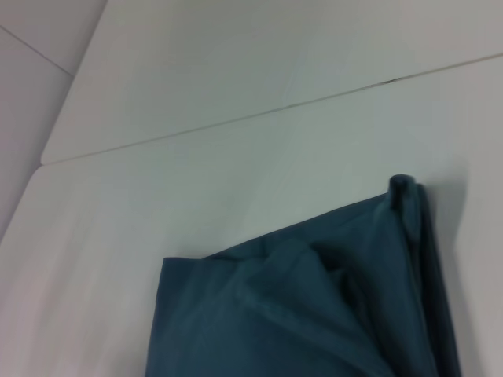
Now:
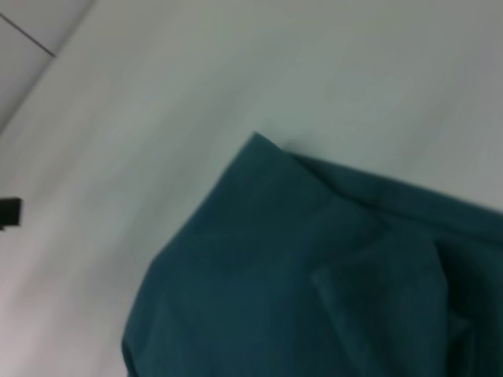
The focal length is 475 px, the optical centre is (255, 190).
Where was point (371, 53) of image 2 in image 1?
[203, 191]
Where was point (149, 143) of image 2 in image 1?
[72, 302]
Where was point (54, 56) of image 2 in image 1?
out of view
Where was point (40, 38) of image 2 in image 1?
out of view
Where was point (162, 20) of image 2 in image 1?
[71, 204]
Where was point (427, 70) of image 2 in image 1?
[235, 192]
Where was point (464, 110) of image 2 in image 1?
[257, 213]
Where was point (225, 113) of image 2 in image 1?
[121, 261]
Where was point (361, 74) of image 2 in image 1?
[199, 206]
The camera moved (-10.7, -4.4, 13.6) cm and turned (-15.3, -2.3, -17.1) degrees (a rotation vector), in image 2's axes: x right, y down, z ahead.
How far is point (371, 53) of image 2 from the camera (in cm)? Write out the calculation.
In image 1: (203, 191)
Lens distortion: small
Corrected for the turn = (203, 191) rotated by (15.3, 2.3, 17.1) degrees = (242, 50)
Shift in x = 242 - 371 = -129 px
Pixels from centre = 242 - 255 = -13 px
Depth = (focal length * move right - pixels from centre * move ahead) / shift = (475 * (-10.7) - (-13) * 13.6) / (-129) = (-5082.5 - (-176.8)) / (-129) = -4905.7 / (-129) = 38.0 cm
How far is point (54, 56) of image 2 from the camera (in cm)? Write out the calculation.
In image 1: out of view, so can't triangulate
Estimated depth ≈ 71.1 cm
